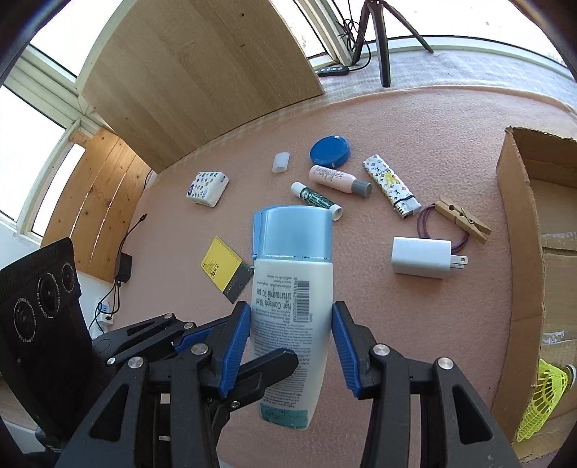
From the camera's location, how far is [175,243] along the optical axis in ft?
1.215

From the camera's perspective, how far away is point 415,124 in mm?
213

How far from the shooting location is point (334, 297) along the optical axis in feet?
0.654

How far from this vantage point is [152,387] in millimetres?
60

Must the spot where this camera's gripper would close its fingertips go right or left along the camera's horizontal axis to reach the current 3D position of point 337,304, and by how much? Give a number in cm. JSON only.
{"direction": "right", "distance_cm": 2.5}

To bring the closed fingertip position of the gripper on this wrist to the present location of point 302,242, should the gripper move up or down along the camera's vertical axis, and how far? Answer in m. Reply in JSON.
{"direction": "up", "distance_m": 0.040}

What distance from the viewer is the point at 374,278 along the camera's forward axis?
0.186 metres

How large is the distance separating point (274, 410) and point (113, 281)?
0.664 m

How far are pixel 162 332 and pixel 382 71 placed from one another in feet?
1.392

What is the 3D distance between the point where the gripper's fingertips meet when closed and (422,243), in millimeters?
105

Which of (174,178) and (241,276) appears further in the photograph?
(174,178)

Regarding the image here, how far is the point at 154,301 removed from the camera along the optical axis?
0.350 m

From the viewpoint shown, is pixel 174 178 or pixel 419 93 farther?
pixel 174 178

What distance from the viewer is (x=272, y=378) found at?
0.316ft

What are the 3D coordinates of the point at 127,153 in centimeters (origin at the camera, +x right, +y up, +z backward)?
(-55.2, 32.8, -55.8)

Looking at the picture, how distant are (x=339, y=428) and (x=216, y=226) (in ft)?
0.995

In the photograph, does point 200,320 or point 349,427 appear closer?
point 349,427

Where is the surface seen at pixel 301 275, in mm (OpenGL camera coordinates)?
(6, -13, -109)

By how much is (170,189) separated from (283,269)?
19.47 inches

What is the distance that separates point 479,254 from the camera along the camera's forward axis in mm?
141

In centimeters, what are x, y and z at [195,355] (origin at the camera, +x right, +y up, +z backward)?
(-3.6, -4.0, -7.2)

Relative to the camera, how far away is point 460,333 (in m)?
0.131

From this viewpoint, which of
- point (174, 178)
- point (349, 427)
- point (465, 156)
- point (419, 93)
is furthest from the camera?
point (174, 178)

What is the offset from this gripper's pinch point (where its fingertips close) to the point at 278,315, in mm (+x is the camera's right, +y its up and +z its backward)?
(-7, 3, 20)

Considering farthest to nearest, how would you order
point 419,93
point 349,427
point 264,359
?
point 419,93 → point 349,427 → point 264,359

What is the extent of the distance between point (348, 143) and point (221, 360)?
10.68 inches

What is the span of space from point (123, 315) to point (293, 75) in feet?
2.068
